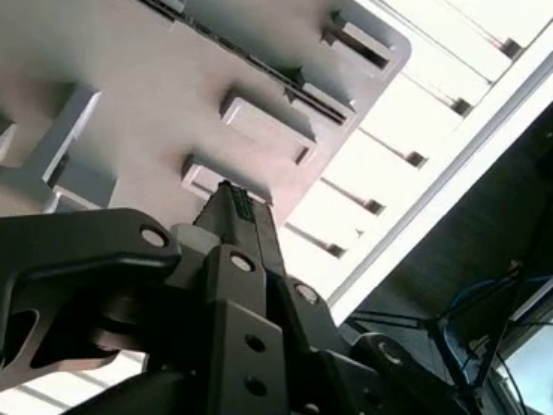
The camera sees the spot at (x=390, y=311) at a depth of 149.0 centimetres.
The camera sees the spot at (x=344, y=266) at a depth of 42.2 centimetres.
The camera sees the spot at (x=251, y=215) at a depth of 15.4 centimetres.
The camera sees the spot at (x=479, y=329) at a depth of 147.9 centimetres.
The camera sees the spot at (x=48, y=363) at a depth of 10.8 centimetres.
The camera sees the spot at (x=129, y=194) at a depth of 37.2 centimetres.
